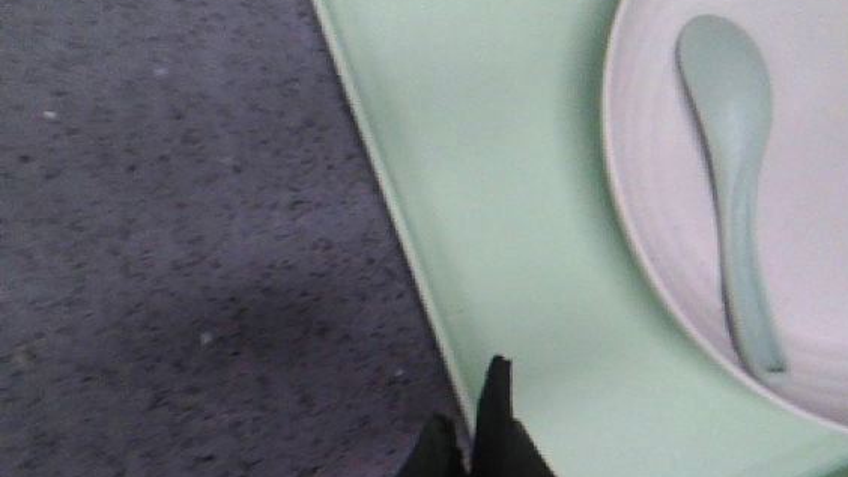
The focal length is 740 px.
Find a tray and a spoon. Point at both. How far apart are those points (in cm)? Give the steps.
Tray: pixel (472, 74), depth ≈ 27.2 cm
Spoon: pixel (723, 66), depth ≈ 28.0 cm
Difference in the image plane ≈ 9.5 cm
Depth difference = 28.0 - 27.2 = 0.8 cm
Total distance = √(difference in the image plane² + depth difference²) = √(9.5² + 0.8²) = 9.5 cm
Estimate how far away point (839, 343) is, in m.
0.299
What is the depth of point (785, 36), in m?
0.306
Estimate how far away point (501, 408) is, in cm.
11.9
